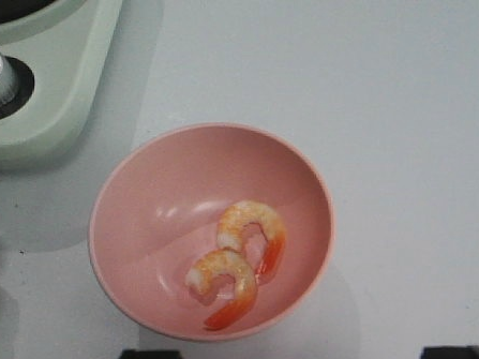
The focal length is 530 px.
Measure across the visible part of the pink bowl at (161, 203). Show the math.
Real span ≈ 13.3 cm
Edges: (89, 232), (333, 232)
Span in the image = 333 - 89 = 244 px
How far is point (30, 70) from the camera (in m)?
0.331
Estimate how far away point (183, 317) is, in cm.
31.4
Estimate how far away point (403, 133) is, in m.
0.392
